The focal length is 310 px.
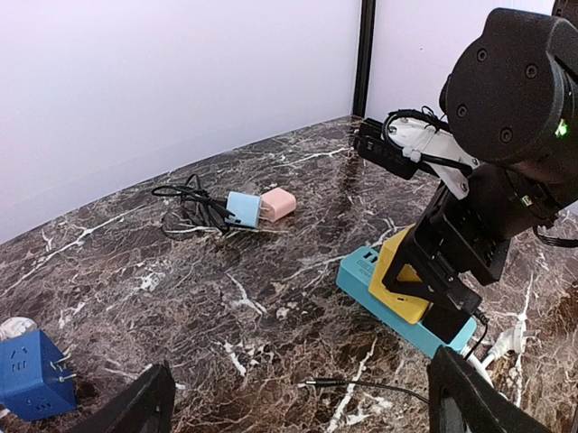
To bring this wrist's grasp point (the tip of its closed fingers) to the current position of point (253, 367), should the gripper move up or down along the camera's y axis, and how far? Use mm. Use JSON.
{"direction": "down", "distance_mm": 81}

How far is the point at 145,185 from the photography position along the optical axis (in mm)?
515

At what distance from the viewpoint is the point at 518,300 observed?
304mm

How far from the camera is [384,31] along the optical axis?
0.75 meters

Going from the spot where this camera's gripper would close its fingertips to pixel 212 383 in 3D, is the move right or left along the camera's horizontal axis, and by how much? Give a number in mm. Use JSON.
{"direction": "left", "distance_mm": 63}

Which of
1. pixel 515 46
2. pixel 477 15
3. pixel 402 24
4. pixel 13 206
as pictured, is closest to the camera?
pixel 515 46

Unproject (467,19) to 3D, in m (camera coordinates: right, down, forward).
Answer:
(0.454, -0.485, 0.554)

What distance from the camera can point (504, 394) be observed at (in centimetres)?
21.2

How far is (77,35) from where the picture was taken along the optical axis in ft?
1.17

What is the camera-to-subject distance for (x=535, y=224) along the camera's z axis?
0.15 m

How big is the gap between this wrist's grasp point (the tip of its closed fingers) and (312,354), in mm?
192

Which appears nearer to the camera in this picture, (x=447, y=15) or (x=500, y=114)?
(x=500, y=114)

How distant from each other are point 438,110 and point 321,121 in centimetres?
33.3

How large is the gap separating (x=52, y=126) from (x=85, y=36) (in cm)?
15.6

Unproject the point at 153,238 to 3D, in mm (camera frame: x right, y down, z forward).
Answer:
(-174, 28, 399)

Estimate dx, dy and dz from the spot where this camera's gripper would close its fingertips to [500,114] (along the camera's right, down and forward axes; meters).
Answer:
(0.082, -0.094, 0.002)

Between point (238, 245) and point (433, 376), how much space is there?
330 mm

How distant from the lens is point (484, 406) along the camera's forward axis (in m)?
0.05

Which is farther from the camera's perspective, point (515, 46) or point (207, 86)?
point (207, 86)

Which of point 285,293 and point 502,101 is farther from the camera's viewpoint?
point 285,293

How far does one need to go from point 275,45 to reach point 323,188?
0.37 metres

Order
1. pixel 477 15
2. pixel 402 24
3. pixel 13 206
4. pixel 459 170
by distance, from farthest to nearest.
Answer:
pixel 402 24 > pixel 477 15 > pixel 13 206 > pixel 459 170

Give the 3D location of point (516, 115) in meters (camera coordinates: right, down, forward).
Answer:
(0.087, -0.038, 0.087)

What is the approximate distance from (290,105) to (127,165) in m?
0.42

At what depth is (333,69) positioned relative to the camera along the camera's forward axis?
2.560 ft

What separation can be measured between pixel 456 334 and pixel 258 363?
18.2 cm

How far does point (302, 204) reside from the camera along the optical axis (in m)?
0.47
